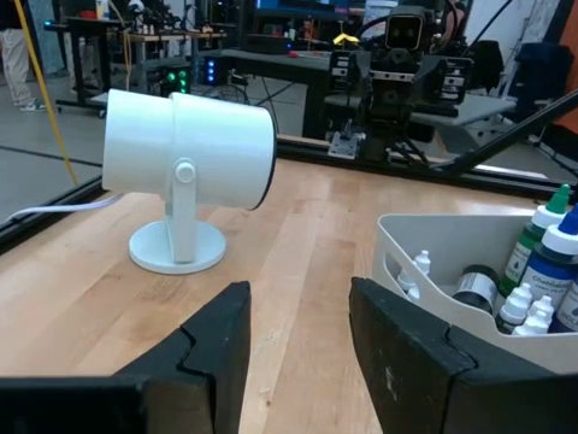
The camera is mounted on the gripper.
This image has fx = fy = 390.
Depth estimate for pixel (305, 314), please. Measure in centimetres. Return JSON. -> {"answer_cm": 34}
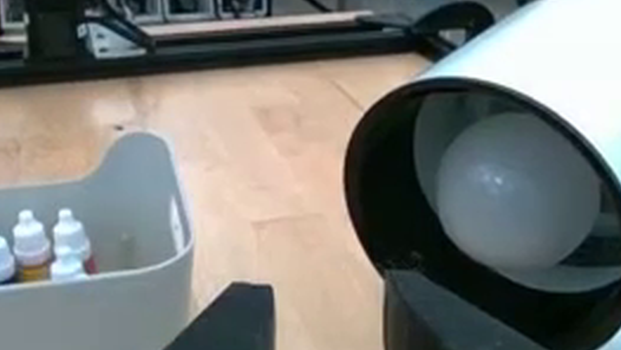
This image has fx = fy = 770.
Depth estimate for pixel (563, 268), please. Measure in centimetres. Return JSON. -> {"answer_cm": 28}
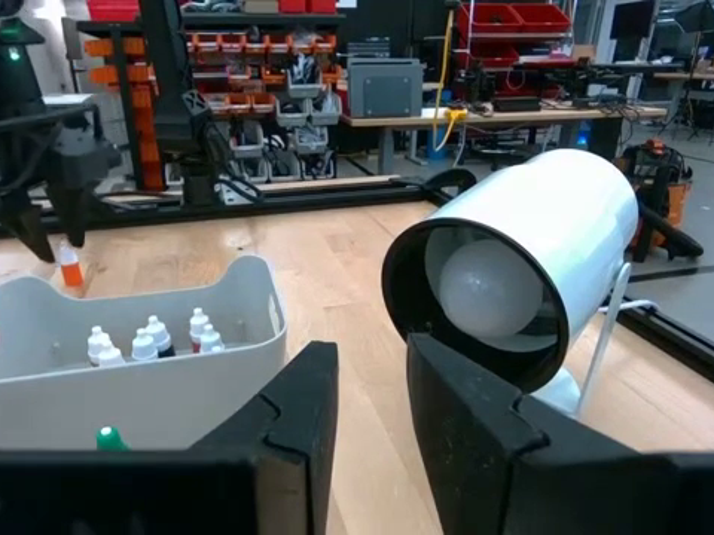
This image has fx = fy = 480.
Depth estimate for pixel (103, 335), please. Measure in centimetres. Return JSON. -> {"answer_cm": 34}
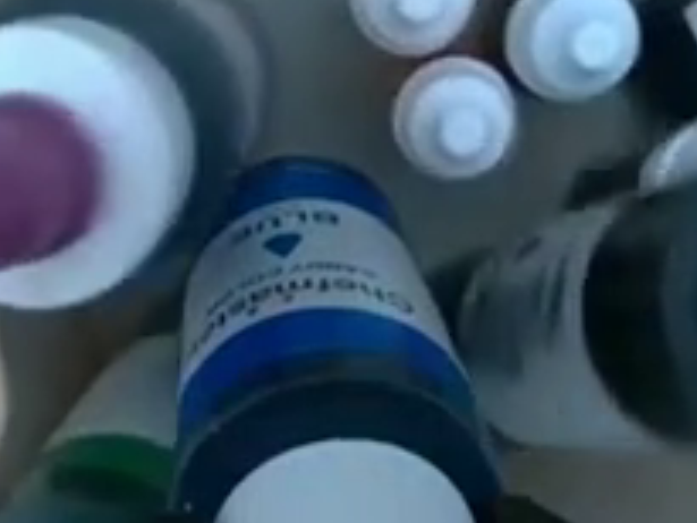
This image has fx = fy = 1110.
Depth estimate for pixel (283, 127), please. Measure in centimetres. Return JSON. -> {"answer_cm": 20}
